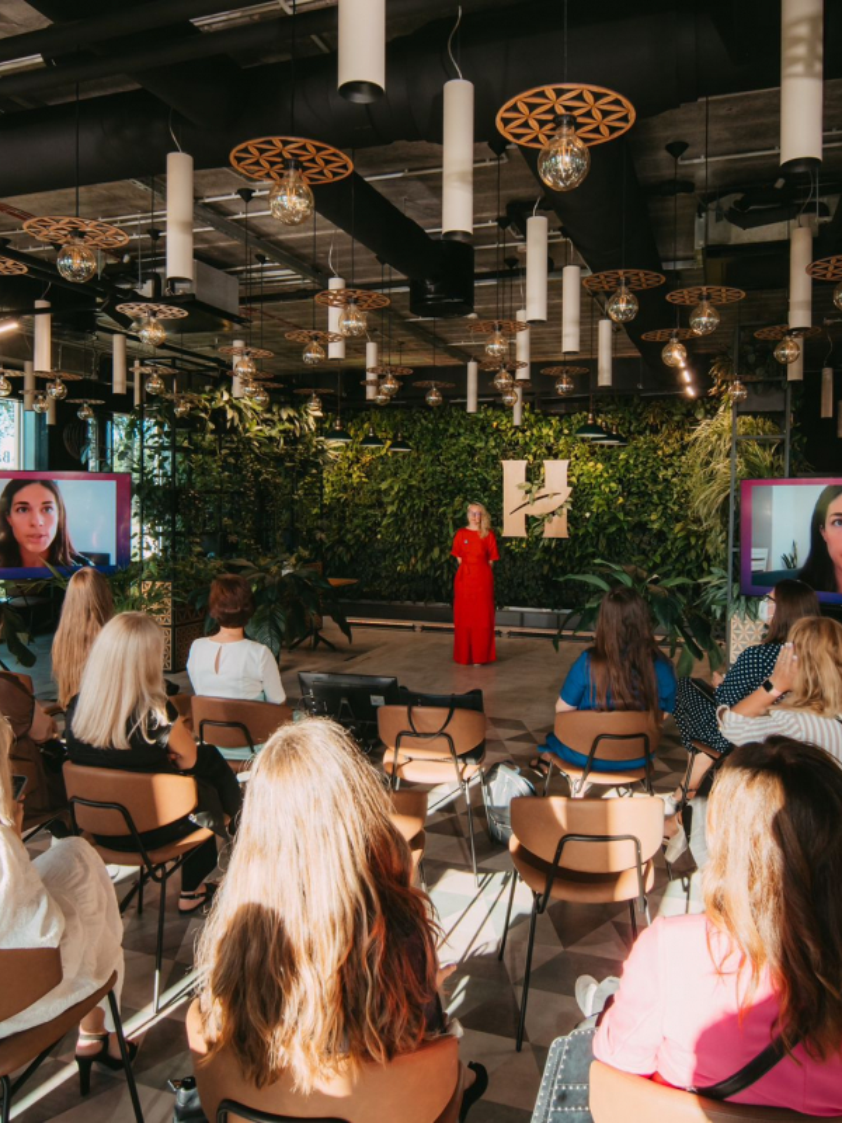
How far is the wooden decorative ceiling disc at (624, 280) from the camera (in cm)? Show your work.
Edge pixels: (583, 283), (665, 277)
True span ≈ 38.9 cm
Apparent span = √((665 − 583)² + (283 − 277)²) = 82 px
Focal length ≈ 850 px
Depth = focal length × true span / apparent span = 850 × 38.9 / 82 = 403.2 cm
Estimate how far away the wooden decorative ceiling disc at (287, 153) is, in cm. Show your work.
Edge pixels: (229, 155), (353, 163)
True span ≈ 38.0 cm
Apparent span = √((353 − 229)² + (163 − 155)²) = 124 px
Depth = focal length × true span / apparent span = 850 × 38.0 / 124 = 260.5 cm
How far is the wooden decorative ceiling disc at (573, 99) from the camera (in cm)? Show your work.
Edge pixels: (496, 117), (635, 110)
True span ≈ 36.7 cm
Apparent span = √((635 − 496)² + (117 − 110)²) = 139 px
Depth = focal length × true span / apparent span = 850 × 36.7 / 139 = 224.4 cm
